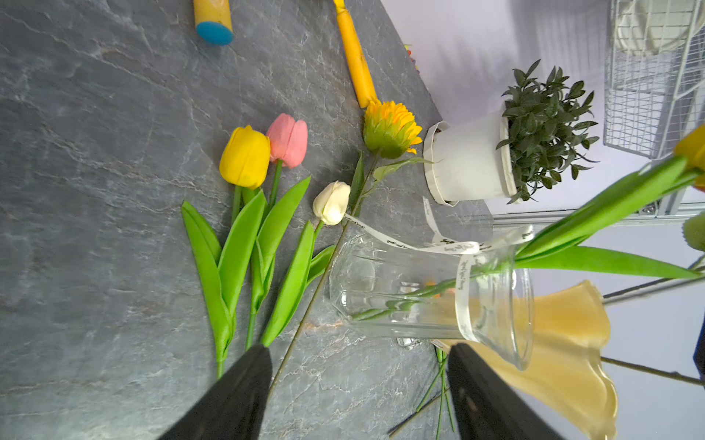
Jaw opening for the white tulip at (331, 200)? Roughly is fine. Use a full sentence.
The width of the white tulip at (331, 200) is 31 mm.
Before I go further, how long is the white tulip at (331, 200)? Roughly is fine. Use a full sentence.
Physically, the white tulip at (331, 200) is about 45 mm in length.
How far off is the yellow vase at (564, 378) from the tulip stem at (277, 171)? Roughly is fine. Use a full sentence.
Measured point to point, the tulip stem at (277, 171) and the yellow vase at (564, 378) are 321 mm apart.
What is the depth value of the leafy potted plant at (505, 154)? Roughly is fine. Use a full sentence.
Looking through the camera, the leafy potted plant at (505, 154) is about 369 mm away.
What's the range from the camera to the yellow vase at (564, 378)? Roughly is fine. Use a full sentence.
The z-distance from the camera to the yellow vase at (564, 378) is 232 mm.
